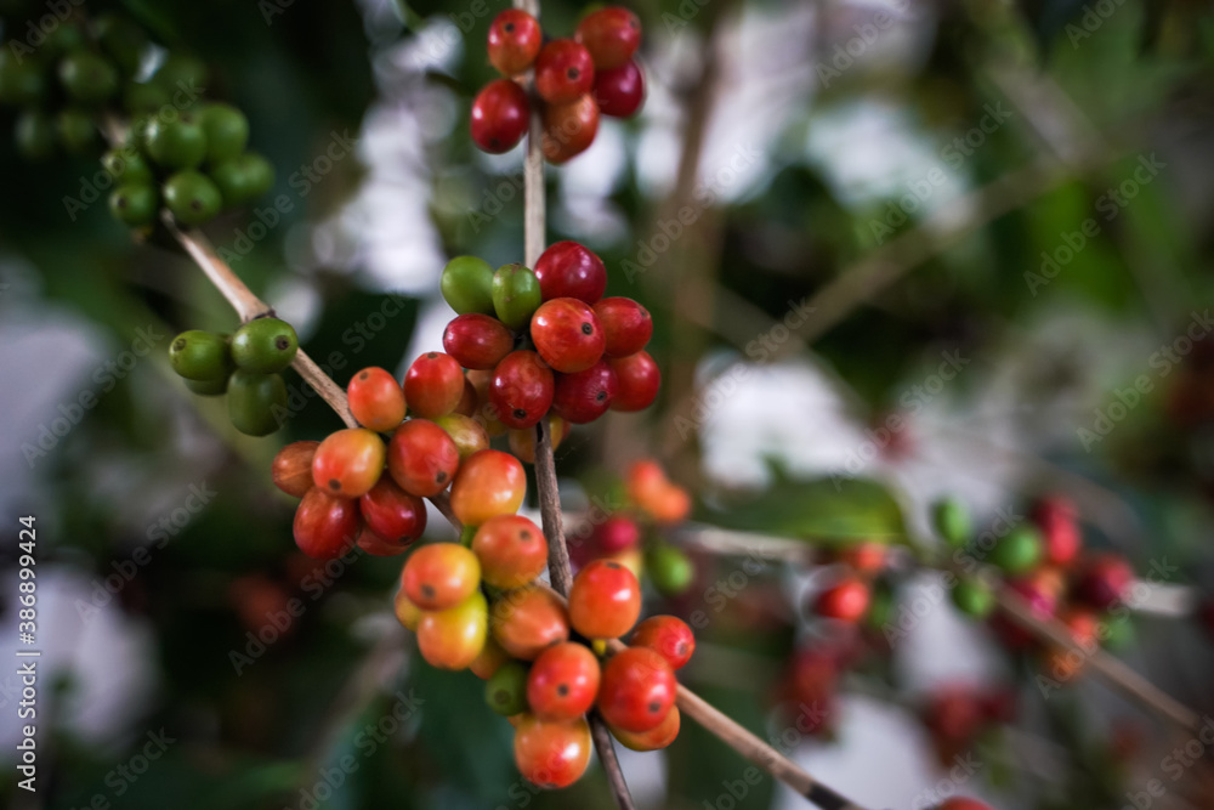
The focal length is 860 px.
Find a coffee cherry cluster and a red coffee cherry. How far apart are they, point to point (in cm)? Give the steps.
Coffee cherry cluster: at (537, 346), depth ≈ 15.1 cm
Red coffee cherry: at (636, 690), depth ≈ 13.5 cm
Gap across the image ≈ 5.8 cm
Depth gap = 15.1 - 13.5 = 1.6 cm
Straight-line distance = √(gap across the image² + depth gap²) = √(5.8² + 1.6²) = 6.0 cm
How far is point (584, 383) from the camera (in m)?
0.16
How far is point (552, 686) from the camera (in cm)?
13.3
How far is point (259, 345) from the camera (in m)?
0.16
